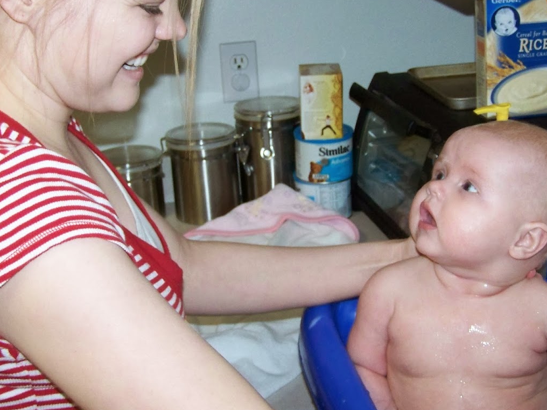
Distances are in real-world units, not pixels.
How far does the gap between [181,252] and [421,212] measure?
1.01 feet

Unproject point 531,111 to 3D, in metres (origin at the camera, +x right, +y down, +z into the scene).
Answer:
(0.43, -0.16, 1.33)

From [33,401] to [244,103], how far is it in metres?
1.08

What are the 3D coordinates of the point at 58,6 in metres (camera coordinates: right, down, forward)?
(-0.19, -0.18, 0.70)

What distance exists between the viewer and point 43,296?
57 centimetres

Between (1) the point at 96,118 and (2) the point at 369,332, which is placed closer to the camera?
(2) the point at 369,332

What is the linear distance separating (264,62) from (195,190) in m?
0.34

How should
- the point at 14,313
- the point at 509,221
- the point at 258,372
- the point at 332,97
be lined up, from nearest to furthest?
the point at 14,313 → the point at 509,221 → the point at 258,372 → the point at 332,97

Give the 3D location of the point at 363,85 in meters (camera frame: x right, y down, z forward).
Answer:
(0.21, -0.28, 1.82)

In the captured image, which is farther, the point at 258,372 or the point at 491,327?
the point at 258,372

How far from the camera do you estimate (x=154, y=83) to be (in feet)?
5.65

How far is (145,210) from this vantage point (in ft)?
3.21

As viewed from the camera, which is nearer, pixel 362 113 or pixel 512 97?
pixel 512 97

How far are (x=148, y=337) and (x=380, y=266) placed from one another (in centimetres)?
53

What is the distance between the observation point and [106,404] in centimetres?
58

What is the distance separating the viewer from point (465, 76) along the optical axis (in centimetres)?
158

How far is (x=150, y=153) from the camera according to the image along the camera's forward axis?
168 centimetres

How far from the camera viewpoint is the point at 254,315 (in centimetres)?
132

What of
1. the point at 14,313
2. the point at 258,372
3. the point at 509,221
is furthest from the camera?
the point at 258,372

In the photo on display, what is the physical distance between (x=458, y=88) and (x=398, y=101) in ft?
0.40

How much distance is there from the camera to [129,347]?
1.88 ft

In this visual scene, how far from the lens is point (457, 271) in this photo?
100 centimetres

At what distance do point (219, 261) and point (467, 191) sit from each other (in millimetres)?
327
